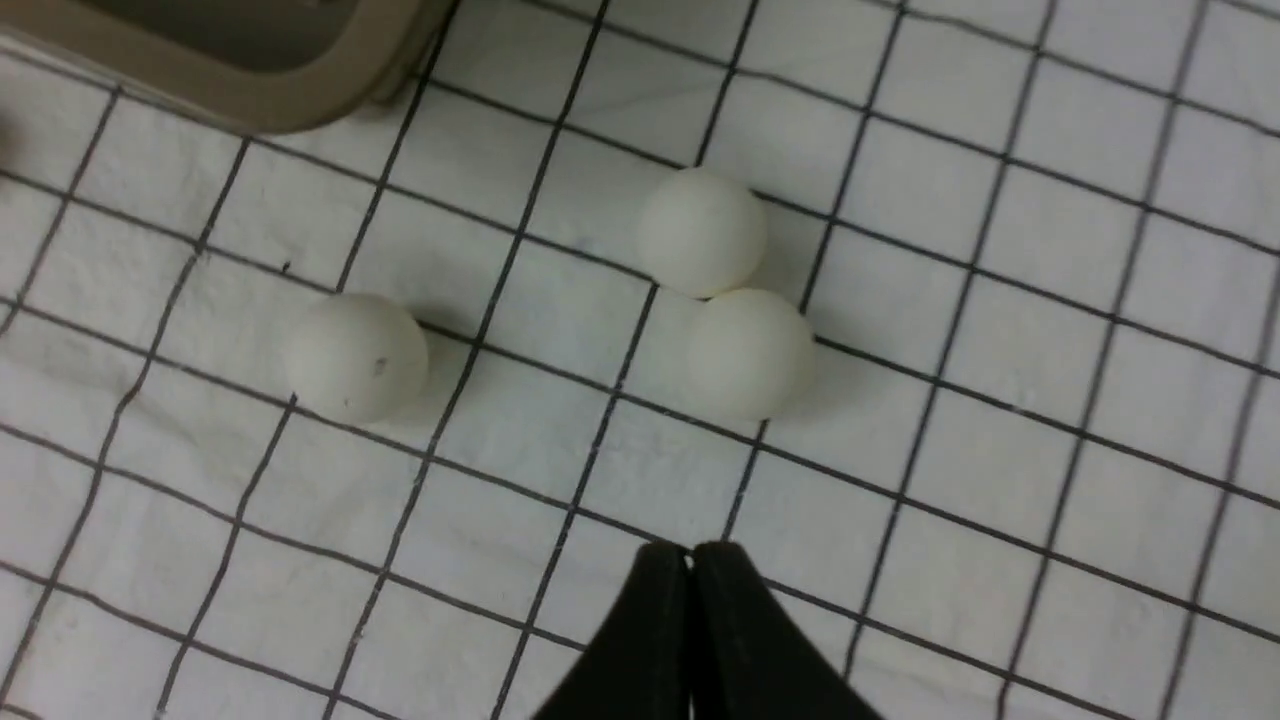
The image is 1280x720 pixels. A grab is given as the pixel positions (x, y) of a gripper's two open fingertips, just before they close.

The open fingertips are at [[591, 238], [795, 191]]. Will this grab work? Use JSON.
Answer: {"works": true}

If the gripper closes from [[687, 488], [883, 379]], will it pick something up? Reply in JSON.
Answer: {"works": false, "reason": "slips"}

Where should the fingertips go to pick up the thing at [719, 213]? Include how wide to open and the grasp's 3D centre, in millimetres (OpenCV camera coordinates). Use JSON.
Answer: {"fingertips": [[645, 320], [793, 273]], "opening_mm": 53, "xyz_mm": [20, -27, 307]}

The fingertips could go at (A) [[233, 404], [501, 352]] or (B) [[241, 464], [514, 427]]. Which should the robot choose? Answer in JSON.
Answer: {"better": "A", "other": "slips"}

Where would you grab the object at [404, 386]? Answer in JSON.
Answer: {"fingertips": [[313, 447], [418, 281]]}

